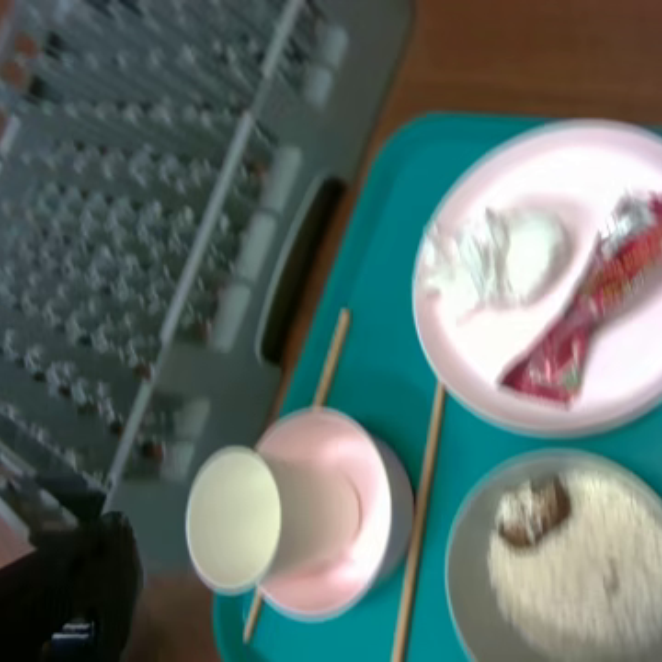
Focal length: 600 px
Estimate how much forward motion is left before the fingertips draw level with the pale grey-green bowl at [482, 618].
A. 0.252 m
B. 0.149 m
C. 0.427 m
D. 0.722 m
B. 0.149 m
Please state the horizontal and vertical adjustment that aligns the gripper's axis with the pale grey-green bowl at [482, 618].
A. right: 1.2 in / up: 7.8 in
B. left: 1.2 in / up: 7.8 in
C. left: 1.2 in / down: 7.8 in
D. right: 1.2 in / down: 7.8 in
D. right: 1.2 in / down: 7.8 in
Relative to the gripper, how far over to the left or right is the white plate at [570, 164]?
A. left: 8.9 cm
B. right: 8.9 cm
B. right: 8.9 cm
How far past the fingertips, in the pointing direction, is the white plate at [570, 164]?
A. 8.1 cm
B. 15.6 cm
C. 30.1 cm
C. 30.1 cm
